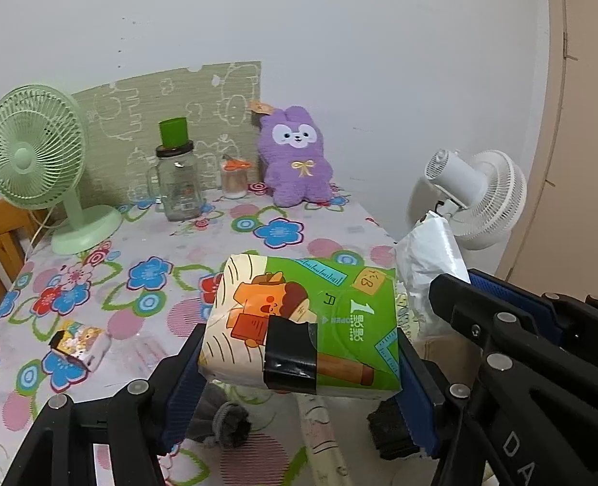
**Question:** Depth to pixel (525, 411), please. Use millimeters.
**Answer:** Somewhere near 38 mm.

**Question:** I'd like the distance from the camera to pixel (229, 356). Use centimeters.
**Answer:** 9.4 cm from the camera.

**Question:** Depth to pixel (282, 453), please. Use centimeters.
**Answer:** Approximately 20.2 cm.

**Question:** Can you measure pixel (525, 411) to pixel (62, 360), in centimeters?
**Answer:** I get 41.1 cm.

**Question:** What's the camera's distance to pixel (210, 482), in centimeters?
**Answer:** Its depth is about 17.4 cm.

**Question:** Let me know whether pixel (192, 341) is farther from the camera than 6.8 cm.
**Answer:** Yes

